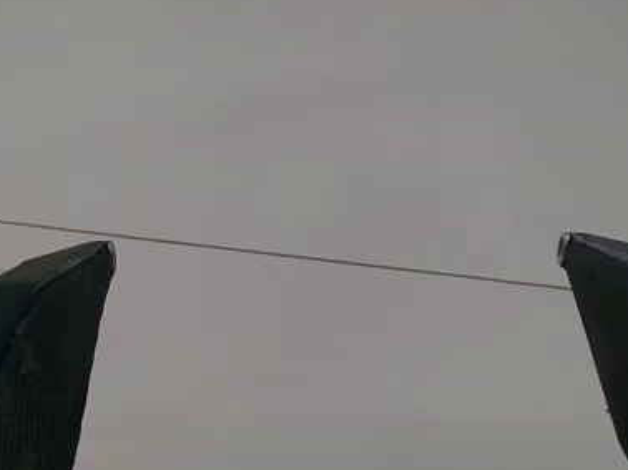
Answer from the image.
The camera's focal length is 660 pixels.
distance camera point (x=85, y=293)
It's roughly 0.09 m from the lens.
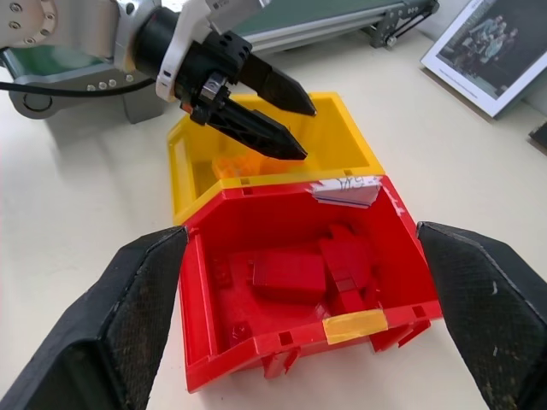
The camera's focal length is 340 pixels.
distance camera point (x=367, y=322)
It's roughly 0.20 m from the lens.
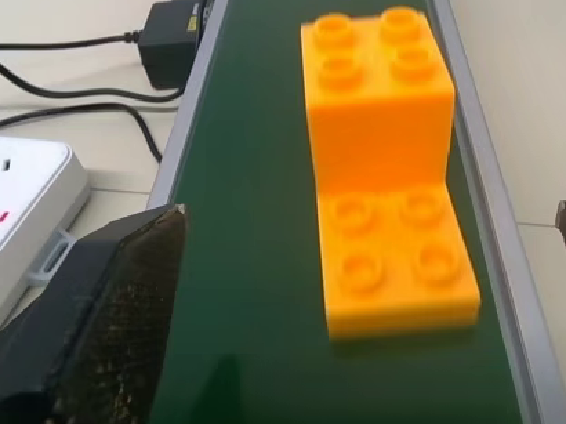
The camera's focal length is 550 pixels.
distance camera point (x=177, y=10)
It's roughly 0.33 m from the lens.
